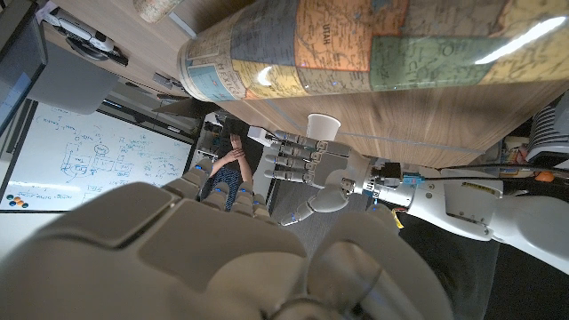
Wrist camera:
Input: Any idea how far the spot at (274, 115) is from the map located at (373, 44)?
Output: About 484 millimetres.
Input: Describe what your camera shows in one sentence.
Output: A white robotic hand is beside a wooden table holding a white cup and a map-patterned object, with a person and a whiteboard covered in writing in the background.
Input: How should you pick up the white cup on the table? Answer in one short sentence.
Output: Grip it gently around the sides so that it isn't crushed.
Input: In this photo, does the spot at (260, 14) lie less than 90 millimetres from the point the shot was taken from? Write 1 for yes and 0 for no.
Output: 0
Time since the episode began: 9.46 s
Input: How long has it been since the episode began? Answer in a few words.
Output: 9.46 seconds
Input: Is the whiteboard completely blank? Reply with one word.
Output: No
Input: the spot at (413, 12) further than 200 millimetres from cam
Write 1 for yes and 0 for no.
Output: 0
